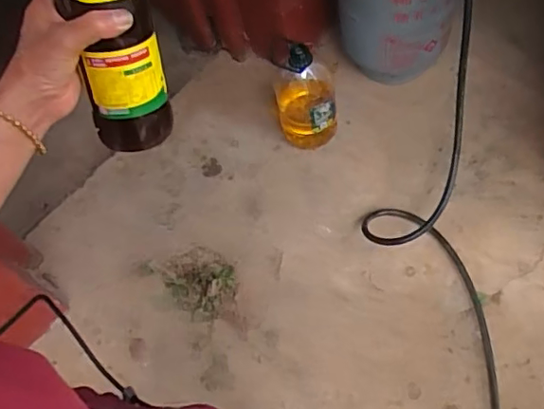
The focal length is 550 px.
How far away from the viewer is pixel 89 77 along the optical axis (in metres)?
0.462

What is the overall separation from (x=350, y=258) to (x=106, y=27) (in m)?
1.086

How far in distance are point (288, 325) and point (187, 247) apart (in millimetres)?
346

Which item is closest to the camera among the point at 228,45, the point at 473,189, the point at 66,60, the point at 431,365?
the point at 66,60

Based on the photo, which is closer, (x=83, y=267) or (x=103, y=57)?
(x=103, y=57)

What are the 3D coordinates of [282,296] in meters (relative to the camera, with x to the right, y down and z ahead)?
(0.031, 0.226, 1.418)

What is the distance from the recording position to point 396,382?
1277 mm

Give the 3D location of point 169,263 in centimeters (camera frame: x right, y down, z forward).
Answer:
(-26.1, 14.5, 147.0)

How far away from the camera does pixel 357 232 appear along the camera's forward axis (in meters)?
1.435

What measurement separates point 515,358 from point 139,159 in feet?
3.627

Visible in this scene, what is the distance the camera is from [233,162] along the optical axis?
1.595 metres

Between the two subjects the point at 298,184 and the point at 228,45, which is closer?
the point at 298,184

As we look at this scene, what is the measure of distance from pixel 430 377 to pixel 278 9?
3.483ft

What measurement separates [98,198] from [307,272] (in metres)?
0.635

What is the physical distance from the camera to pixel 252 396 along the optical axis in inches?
52.34

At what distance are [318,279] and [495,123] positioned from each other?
65.7 centimetres

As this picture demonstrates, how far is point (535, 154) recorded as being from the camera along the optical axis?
1.448 metres

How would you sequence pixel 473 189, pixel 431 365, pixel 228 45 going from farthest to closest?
pixel 228 45, pixel 473 189, pixel 431 365

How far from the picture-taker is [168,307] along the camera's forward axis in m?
1.444

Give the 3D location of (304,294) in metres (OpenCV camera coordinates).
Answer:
(0.085, 0.221, 1.409)

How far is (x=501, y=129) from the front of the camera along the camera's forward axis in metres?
1.482

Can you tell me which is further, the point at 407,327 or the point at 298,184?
the point at 298,184

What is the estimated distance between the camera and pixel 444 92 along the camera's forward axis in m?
1.549
